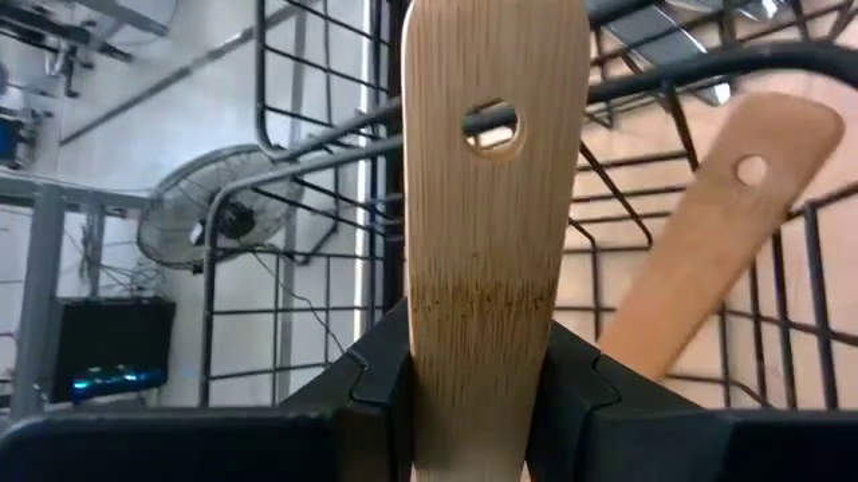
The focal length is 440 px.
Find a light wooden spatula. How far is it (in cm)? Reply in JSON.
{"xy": [492, 48], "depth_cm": 5.4}
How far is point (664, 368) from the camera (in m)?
0.123
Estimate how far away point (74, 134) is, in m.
3.484
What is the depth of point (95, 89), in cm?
330.0
